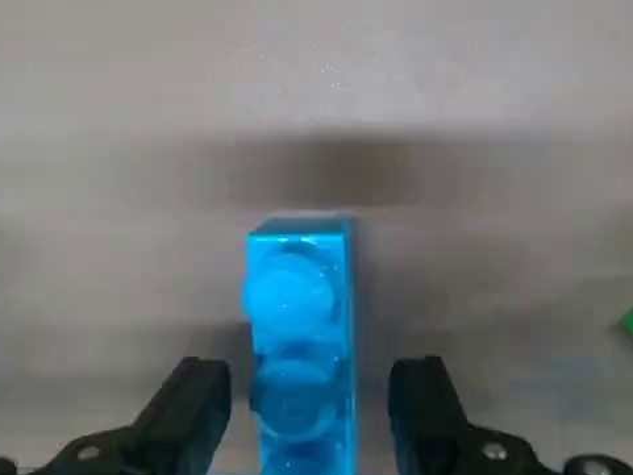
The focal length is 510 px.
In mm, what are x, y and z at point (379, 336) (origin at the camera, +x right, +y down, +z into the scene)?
(25, 39, 201)

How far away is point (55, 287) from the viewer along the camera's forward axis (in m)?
0.214

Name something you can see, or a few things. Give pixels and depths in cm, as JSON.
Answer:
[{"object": "blue block", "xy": [299, 359], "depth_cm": 15.2}]

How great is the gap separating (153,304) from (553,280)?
0.516 ft

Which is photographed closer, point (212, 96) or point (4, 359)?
point (212, 96)

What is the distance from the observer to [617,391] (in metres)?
0.194

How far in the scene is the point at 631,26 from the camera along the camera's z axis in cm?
16.9

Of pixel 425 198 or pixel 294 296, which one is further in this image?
pixel 425 198

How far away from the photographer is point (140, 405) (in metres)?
0.220

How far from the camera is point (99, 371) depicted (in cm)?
21.9

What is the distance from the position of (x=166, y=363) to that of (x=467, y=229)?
0.133 meters

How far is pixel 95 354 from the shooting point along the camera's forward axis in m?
0.217

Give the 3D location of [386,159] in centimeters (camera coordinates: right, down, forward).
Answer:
(2.6, -2.9, 18.8)

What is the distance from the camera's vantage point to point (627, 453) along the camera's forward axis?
0.199 meters

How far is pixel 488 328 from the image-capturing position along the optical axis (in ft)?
0.642

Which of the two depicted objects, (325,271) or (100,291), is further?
(100,291)

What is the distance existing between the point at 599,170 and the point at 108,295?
196 millimetres
